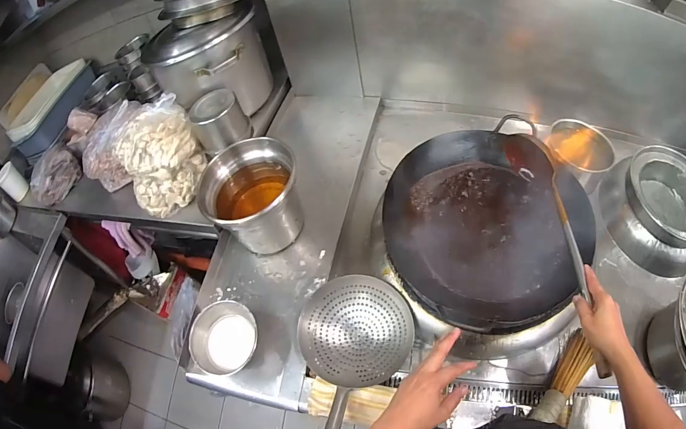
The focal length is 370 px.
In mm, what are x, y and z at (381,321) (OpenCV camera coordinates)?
(80, 231, 777)

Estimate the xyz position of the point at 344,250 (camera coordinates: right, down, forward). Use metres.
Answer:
(0.003, 0.091, 0.940)

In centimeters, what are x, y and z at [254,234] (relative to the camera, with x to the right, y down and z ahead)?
(-20.3, 4.2, 83.3)

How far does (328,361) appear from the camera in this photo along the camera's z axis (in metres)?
0.754

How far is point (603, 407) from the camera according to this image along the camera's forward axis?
49.6 centimetres

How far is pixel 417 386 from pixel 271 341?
410 mm

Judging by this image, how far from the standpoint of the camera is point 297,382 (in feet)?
2.364

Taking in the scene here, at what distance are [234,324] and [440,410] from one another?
470mm

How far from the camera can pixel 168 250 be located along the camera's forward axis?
1.627 metres

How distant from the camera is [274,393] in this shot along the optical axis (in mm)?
720

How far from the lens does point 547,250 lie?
0.674m

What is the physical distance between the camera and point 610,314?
0.433 meters

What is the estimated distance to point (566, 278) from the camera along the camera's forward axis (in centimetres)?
60.3

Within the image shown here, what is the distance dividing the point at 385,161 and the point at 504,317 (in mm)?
608

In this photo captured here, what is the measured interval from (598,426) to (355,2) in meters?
1.153

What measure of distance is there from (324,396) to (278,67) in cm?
95.9

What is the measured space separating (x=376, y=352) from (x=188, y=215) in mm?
610

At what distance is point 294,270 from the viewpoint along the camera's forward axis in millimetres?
865
